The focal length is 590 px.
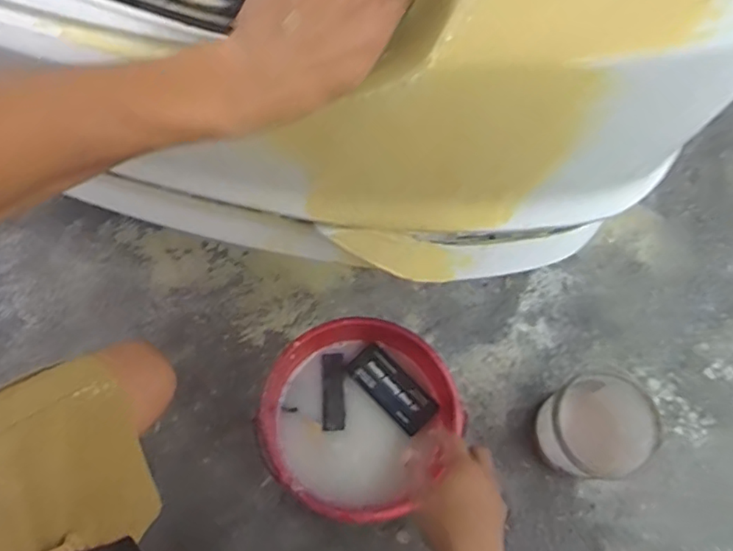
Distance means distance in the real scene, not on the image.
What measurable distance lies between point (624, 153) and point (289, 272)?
0.70 m

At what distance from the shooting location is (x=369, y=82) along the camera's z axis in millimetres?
408

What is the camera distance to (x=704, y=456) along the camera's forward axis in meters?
1.05

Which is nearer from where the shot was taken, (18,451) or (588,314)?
(18,451)

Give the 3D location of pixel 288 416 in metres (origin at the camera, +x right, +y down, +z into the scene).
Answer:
(-0.112, 0.204, 0.857)

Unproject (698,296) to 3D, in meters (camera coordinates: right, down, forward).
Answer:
(0.661, 0.042, 1.178)

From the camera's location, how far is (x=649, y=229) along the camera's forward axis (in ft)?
3.90

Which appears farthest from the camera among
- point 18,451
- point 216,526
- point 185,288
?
point 185,288

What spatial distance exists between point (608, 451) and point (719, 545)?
11.12 inches

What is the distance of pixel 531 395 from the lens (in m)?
1.06

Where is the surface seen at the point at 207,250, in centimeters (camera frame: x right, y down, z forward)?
(-30.9, -4.8, 114.7)

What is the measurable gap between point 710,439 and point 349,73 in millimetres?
1024

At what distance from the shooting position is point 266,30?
344mm

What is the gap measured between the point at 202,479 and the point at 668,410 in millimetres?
830

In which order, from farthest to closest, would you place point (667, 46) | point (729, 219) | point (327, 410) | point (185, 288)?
point (729, 219), point (185, 288), point (327, 410), point (667, 46)

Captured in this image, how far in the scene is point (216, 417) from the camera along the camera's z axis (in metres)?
1.03

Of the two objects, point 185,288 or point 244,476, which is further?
point 185,288

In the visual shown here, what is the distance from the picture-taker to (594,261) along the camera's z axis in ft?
3.90

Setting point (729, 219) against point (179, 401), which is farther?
point (729, 219)

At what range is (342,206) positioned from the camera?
0.58 meters

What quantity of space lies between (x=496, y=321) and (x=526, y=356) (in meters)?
0.08

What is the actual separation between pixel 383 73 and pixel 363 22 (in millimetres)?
51

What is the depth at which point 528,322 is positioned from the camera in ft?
3.65
